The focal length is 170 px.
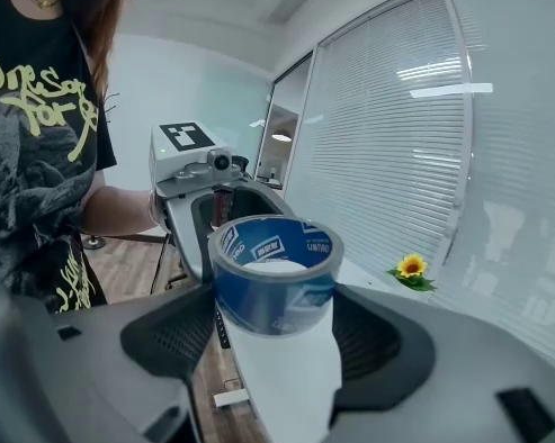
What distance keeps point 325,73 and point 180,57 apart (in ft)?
5.404

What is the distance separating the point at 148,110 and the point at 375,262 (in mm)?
2325

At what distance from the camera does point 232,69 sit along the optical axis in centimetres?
151.8

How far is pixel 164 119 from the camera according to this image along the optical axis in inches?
55.87

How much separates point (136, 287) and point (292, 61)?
2.641 meters

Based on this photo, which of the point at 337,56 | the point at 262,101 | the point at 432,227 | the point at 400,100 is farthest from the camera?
the point at 262,101

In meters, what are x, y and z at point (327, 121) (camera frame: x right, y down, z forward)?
(0.321, -0.634, 0.952)

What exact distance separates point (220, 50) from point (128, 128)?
4.597 ft

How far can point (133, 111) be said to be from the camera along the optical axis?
4.060ft

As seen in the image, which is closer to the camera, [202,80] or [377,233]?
[377,233]

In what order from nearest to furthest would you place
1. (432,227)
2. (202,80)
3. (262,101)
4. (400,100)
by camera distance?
1. (432,227)
2. (400,100)
3. (202,80)
4. (262,101)

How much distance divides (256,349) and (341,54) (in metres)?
1.550

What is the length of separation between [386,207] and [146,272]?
6.175 ft

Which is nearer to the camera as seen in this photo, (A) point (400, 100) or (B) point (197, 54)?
(A) point (400, 100)

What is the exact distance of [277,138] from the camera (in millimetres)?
1727

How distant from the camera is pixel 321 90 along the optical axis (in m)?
0.993

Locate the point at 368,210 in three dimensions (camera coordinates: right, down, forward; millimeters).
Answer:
(412, -43, 712)

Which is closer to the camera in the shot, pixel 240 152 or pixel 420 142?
pixel 420 142

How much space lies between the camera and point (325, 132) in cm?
96.4

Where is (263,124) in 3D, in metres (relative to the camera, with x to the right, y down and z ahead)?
(-0.171, -1.224, 1.923)

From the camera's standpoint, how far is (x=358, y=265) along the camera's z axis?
2.390 ft

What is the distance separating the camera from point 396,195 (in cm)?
59.7

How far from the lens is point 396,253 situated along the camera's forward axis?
0.588 meters
